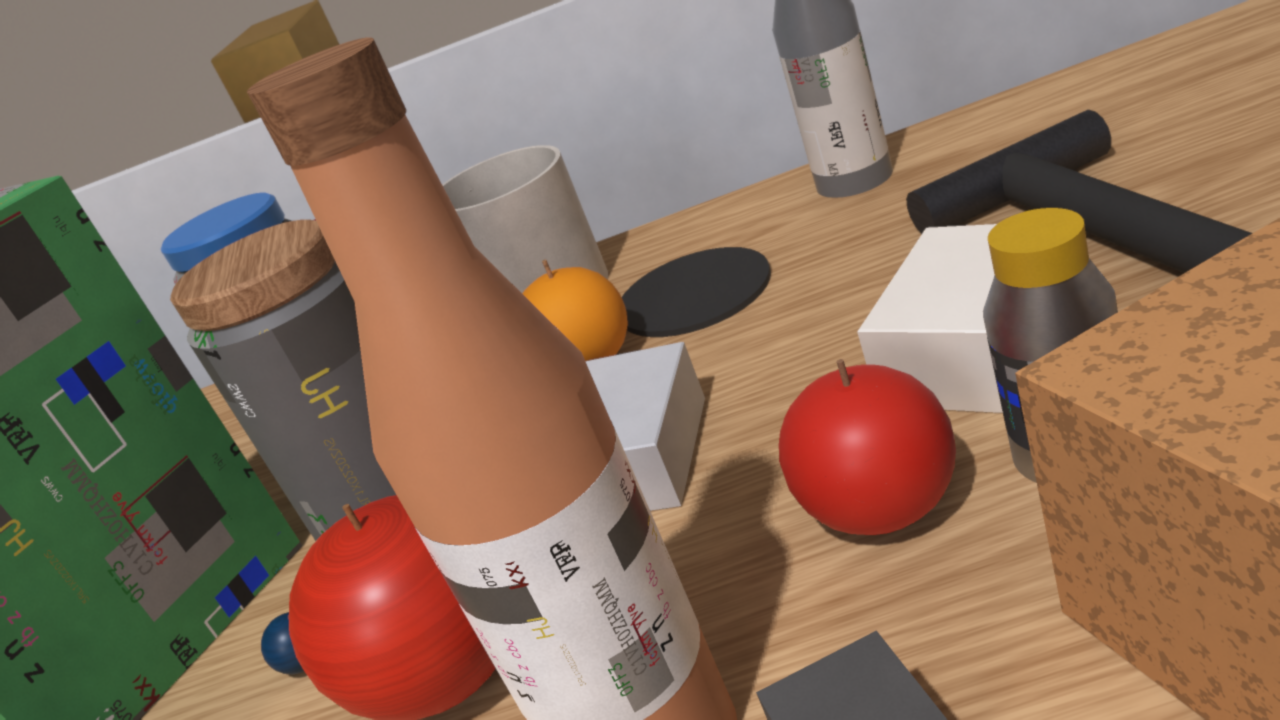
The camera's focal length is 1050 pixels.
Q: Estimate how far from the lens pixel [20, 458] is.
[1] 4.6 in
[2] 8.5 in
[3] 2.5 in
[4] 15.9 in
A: [4]
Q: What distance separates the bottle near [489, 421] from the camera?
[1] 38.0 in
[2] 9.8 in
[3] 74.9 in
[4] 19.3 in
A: [2]
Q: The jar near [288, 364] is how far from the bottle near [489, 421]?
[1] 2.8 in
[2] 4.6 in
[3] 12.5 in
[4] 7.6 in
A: [4]
